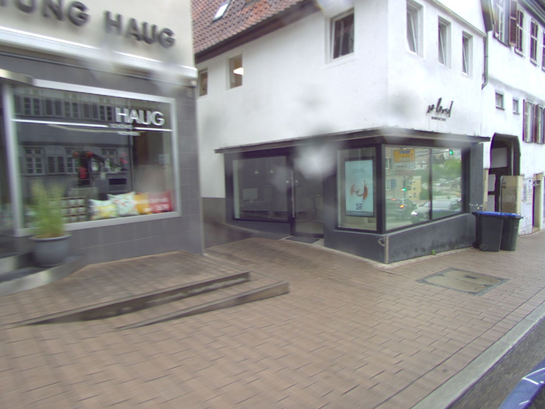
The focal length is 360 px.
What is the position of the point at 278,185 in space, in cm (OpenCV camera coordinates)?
(20, -71, 1348)

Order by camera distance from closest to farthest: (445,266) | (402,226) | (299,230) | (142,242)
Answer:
(142,242), (445,266), (402,226), (299,230)

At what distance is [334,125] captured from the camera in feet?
27.2

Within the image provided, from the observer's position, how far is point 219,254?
7614mm

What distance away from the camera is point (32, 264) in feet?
15.5

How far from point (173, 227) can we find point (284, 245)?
9.38 feet

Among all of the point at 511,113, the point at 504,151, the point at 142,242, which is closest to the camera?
the point at 142,242

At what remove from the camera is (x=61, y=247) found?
4742 mm

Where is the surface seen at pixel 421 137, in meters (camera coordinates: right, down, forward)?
(3.36, -1.47, 8.41)

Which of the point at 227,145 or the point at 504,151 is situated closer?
the point at 227,145

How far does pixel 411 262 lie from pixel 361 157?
642cm

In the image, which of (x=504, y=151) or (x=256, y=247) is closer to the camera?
(x=256, y=247)

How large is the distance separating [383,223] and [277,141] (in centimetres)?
320

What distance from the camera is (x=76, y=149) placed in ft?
31.6

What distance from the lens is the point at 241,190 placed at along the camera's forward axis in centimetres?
1419

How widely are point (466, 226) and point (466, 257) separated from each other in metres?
2.13

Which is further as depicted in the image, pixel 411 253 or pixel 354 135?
pixel 411 253

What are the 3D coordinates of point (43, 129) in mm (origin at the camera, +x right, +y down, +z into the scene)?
(-6002, -1883, 8975)

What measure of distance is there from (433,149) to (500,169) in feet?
25.4

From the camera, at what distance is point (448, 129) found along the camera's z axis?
30.6 ft

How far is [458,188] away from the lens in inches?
411

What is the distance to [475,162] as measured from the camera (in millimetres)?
10806

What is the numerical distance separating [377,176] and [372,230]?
1.11 m
